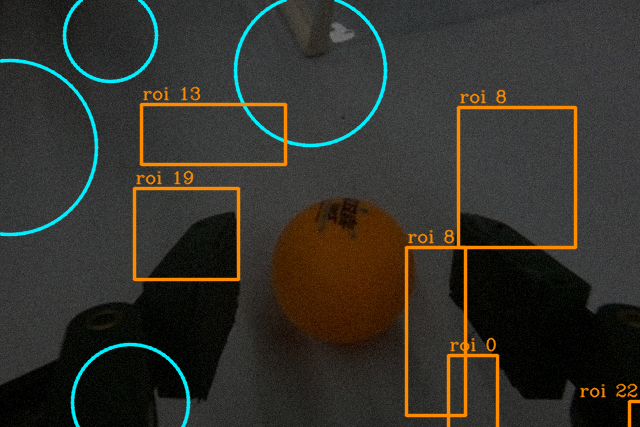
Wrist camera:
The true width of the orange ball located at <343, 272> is 3.7 centimeters.
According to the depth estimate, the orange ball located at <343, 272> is 9.5 centimeters from the camera.
